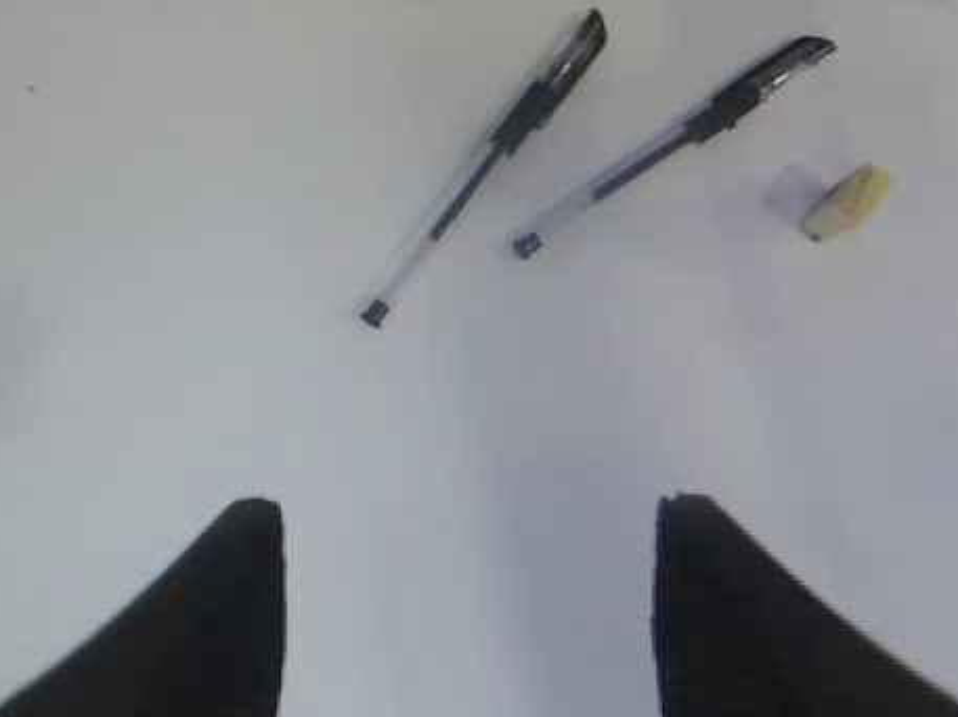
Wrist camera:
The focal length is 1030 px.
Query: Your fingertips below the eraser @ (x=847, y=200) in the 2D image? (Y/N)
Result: Y.
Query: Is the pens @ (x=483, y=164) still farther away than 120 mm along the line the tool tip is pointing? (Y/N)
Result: Y
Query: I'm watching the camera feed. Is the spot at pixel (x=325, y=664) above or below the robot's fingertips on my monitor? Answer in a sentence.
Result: In the photo, the spot at pixel (x=325, y=664) is below the robot's fingertips.
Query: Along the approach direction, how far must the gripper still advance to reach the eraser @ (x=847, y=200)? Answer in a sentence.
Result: For the fingertips to be even with the eraser @ (x=847, y=200), the arm must advance 258 mm.
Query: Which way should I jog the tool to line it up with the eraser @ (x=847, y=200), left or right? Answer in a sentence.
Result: Relative to the end effector, the eraser @ (x=847, y=200) falls on the right.
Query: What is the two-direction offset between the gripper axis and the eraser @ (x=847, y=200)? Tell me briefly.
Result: Move 136 mm to the right and 27 mm down.
